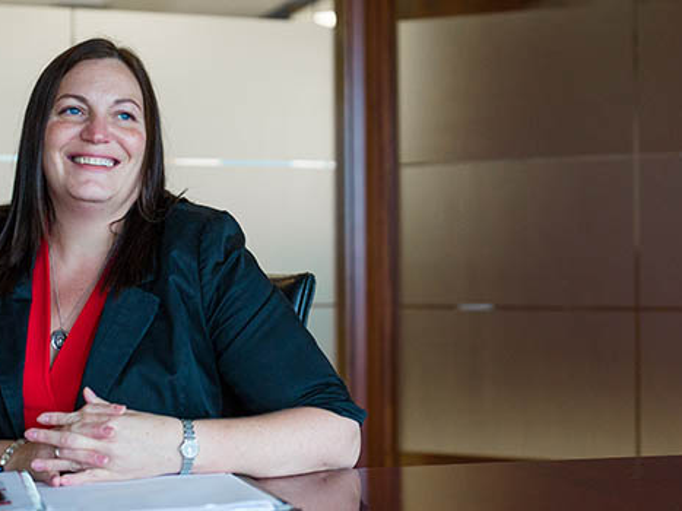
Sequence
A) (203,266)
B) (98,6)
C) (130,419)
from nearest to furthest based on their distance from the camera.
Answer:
(130,419), (203,266), (98,6)

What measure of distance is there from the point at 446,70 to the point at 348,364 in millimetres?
1186

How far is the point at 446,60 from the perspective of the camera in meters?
4.40

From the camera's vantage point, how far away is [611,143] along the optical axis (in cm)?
417

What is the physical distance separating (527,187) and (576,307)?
0.48 metres

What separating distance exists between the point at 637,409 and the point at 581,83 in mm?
1194

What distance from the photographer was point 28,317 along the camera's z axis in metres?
1.85

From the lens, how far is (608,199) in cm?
418

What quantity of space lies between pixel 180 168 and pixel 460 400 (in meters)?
1.39

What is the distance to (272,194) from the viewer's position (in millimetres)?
4359

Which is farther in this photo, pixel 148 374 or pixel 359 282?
pixel 359 282

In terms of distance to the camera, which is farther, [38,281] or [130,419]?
[38,281]

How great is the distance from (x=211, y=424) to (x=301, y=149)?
2.85 meters

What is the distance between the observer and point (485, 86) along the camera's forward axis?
4.35m

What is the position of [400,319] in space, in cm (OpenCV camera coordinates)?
(23, 25, 451)

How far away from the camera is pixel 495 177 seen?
4.35 meters

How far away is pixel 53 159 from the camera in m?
1.93

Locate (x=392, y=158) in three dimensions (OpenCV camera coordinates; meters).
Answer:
(0.20, -0.38, 4.45)

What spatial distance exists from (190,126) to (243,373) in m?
2.57

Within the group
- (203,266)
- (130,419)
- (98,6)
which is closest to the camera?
(130,419)

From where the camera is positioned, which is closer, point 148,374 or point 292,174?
point 148,374

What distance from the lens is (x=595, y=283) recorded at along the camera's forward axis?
422 cm

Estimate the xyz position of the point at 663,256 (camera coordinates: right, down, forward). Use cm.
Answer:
(114, 0, 410)
